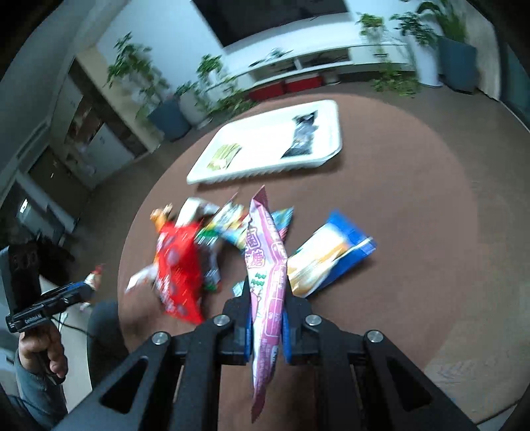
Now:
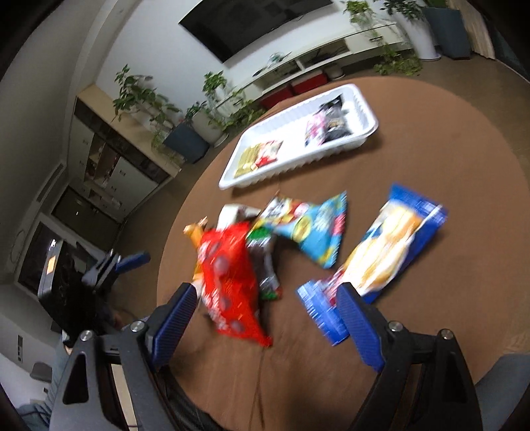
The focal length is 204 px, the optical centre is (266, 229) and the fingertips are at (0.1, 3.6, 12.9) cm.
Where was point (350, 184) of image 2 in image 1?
[301, 200]
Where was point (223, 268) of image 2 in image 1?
[174, 259]
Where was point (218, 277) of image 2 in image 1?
[169, 267]
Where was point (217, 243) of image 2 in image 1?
[172, 237]
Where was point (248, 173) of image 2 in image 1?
[216, 171]
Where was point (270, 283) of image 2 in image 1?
[212, 277]
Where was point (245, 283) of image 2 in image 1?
[191, 275]
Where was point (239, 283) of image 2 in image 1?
[185, 275]
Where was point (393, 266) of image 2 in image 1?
[314, 282]
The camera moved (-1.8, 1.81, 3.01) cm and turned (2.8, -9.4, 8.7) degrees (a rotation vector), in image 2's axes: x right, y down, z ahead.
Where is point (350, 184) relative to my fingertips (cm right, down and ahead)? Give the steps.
Match in image 1: (301, 200)
Lens distortion: too large to triangulate
Depth by eye ≈ 21.7 cm
Right of the camera ≈ 9.7 cm
Down from the camera ≈ -5.3 cm
Offset = (right, down, depth) - fingertips = (9.7, -5.3, 21.7) - (0.1, 3.6, 12.9) = (9.6, -8.9, 8.8) cm
Is that point where the fingertips would close? no
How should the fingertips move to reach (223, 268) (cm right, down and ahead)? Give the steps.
Match in image 1: (174, 259)
Lens distortion: too large to triangulate
Depth by eye ≈ 17.0 cm
Right of the camera = (x - centre x) * depth / focal length = (223 - 266) * 17.0 / 204 = -3.6 cm
Down from the camera = (y - centre y) * depth / focal length = (268 - 229) * 17.0 / 204 = 3.2 cm
Offset = (right, down, depth) - fingertips = (-3.6, 3.2, 17.0) - (0.1, 3.6, 12.9) = (-3.7, -0.4, 4.1) cm
Is that point where the fingertips would close? no
